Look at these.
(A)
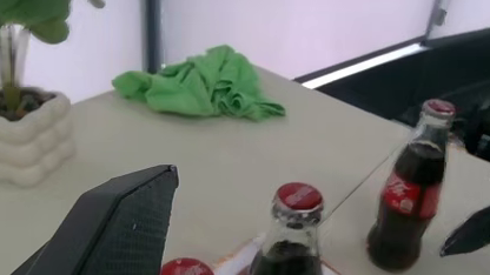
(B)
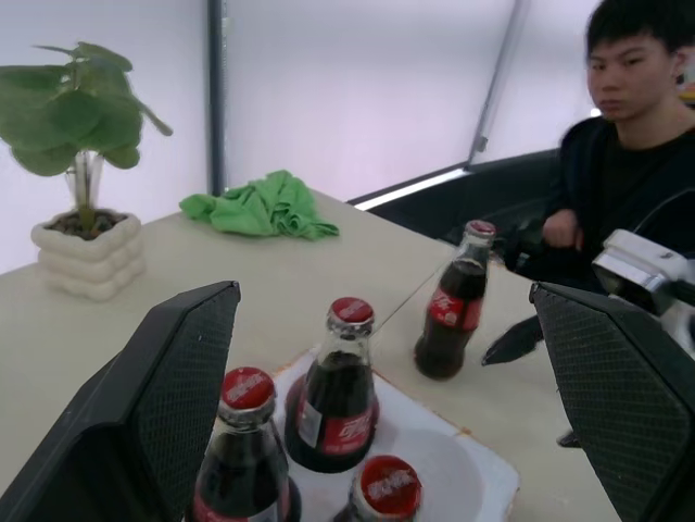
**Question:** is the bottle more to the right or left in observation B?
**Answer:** right

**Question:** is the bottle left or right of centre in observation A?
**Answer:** right

